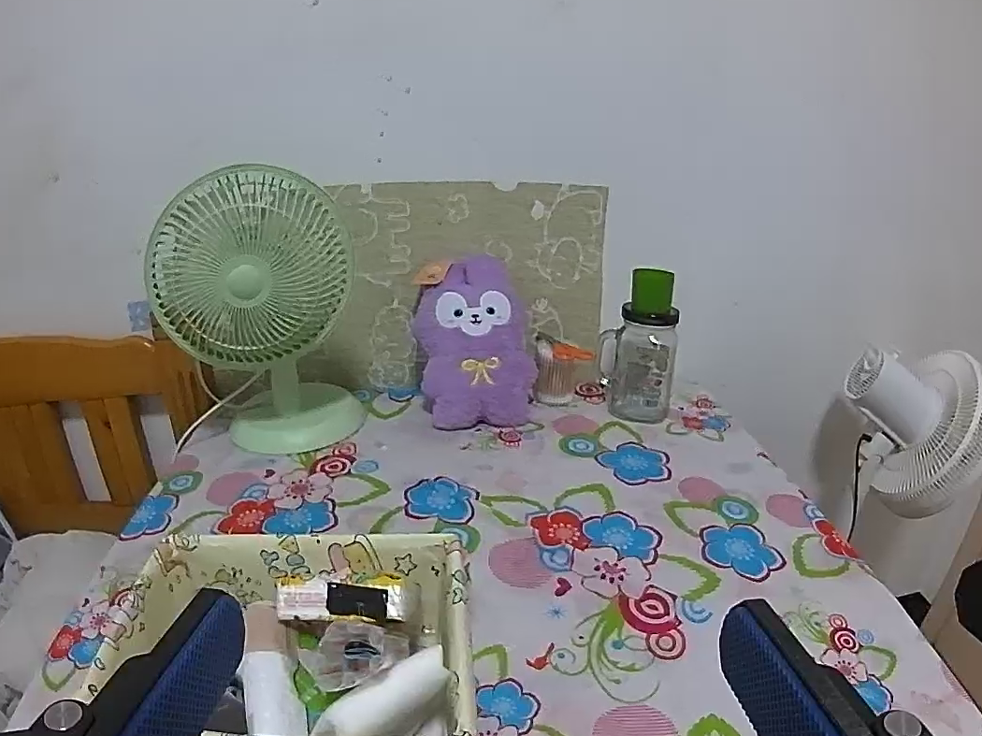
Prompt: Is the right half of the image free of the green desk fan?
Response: Yes.

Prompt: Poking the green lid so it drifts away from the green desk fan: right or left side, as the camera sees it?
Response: Left.

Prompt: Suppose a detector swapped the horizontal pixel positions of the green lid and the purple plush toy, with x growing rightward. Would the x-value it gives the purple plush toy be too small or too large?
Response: Too large.

